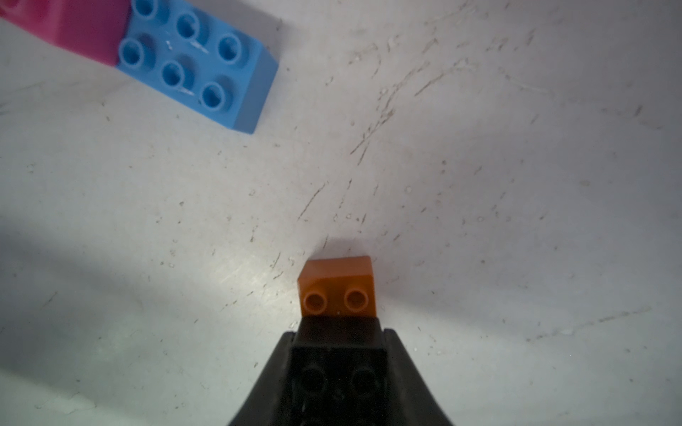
the orange brick at pixel (338, 285) distance from fingertips (millimeters): 22
tool tip to the black brick at pixel (338, 369) (millimeters): 17
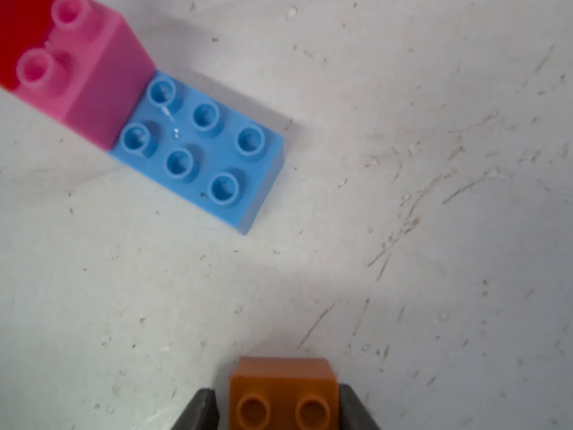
the orange-brown brick at pixel (282, 375) distance from fingertips (millimeters): 19
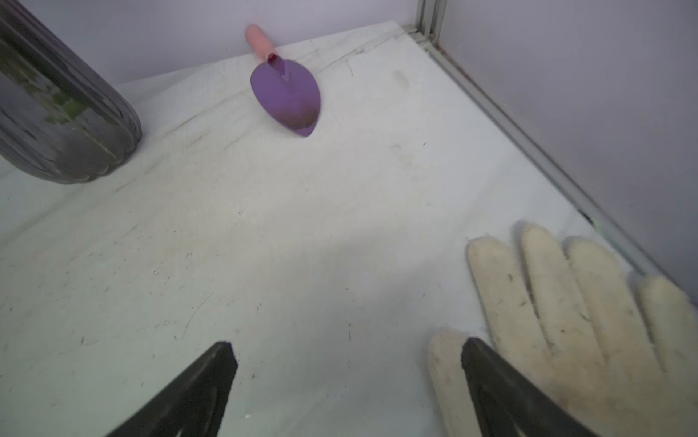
the cream glove at pixel (566, 322) distance from fingertips (millimeters): 145
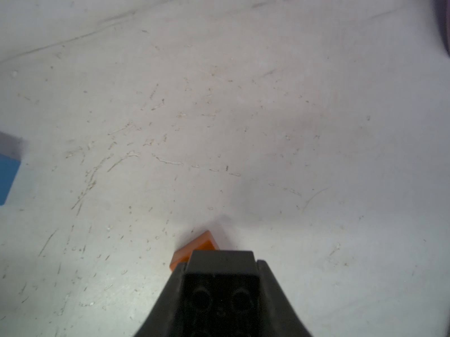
the black brick at pixel (222, 288) distance from fingertips (millimeters): 17
